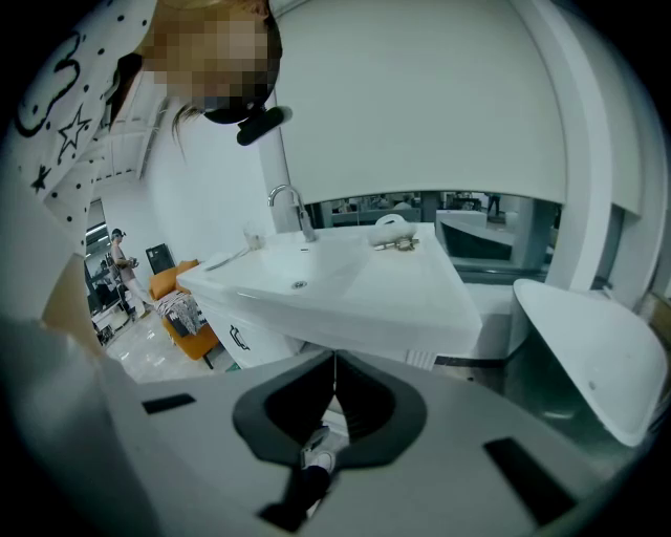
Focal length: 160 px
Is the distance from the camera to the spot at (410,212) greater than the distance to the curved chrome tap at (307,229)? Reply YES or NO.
YES
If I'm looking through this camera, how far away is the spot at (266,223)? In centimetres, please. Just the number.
83.3
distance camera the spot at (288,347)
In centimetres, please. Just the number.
40.4
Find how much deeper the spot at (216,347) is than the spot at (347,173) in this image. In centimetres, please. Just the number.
29.1
